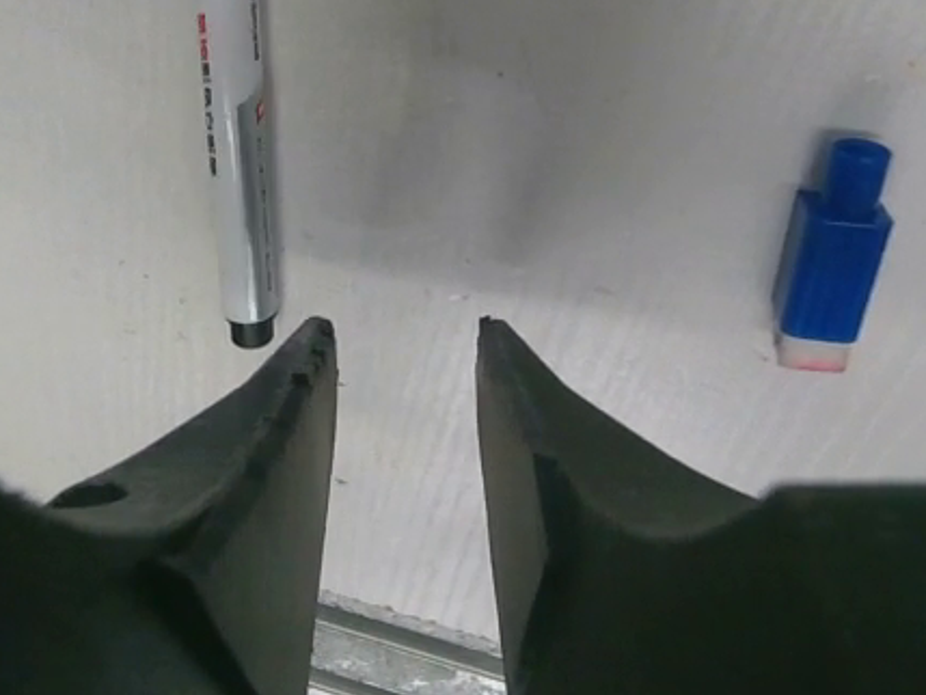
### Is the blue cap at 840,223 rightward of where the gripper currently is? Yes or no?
Yes.

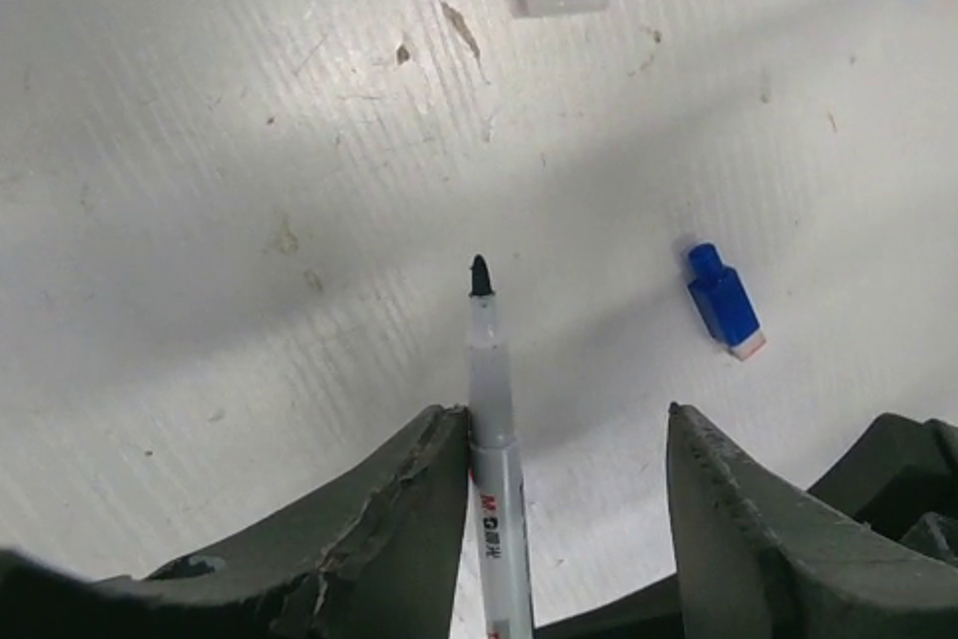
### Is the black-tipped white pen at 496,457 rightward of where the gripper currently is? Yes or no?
No.

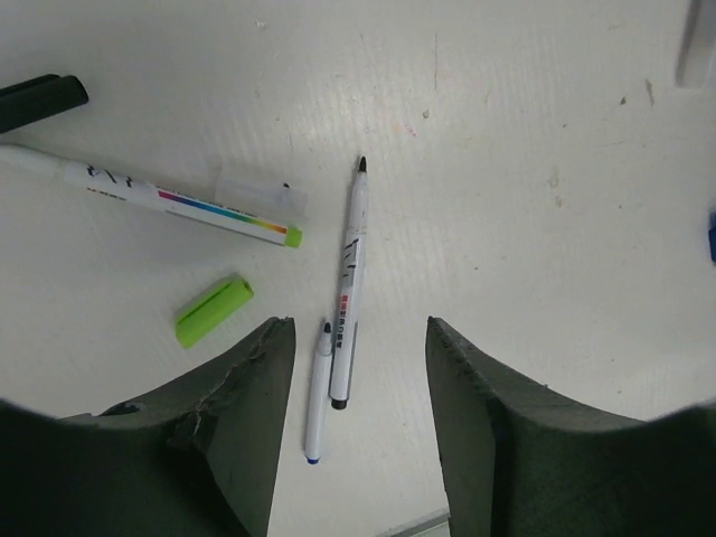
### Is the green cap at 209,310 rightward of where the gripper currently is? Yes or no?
No.

